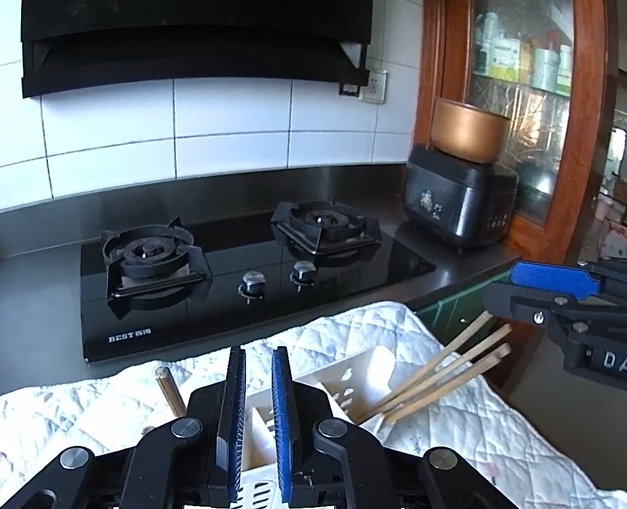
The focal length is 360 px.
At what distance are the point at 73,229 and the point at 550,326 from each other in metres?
0.923

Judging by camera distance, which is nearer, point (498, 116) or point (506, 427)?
point (506, 427)

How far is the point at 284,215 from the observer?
34.98 inches

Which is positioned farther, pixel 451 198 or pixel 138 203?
pixel 451 198

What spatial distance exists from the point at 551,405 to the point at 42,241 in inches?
78.33

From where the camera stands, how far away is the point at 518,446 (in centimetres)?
36.5

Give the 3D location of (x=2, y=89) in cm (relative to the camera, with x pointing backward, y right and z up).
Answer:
(-51.7, -67.8, 39.2)

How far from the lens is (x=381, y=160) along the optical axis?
4.002 feet

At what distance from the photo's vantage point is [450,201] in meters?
0.883

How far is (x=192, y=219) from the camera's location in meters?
0.912

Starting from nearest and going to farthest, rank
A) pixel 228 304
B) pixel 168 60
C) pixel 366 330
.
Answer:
pixel 366 330 → pixel 228 304 → pixel 168 60

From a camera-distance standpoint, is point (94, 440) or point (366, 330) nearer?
point (94, 440)

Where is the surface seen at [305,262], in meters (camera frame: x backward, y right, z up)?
(-0.714, -0.015, -0.015)

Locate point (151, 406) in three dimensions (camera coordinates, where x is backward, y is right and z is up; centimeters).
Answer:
(-37.3, -19.0, -18.4)

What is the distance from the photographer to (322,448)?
0.074m

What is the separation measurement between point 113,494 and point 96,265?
0.737 meters

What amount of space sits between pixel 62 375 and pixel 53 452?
15.7cm

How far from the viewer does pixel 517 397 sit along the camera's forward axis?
1.241m

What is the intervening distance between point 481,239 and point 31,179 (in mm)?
1158

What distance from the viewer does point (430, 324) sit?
787 millimetres

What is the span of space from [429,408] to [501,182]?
2.162 feet

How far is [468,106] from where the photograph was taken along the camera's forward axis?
2.608 ft

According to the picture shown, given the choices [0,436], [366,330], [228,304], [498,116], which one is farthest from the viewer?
[498,116]
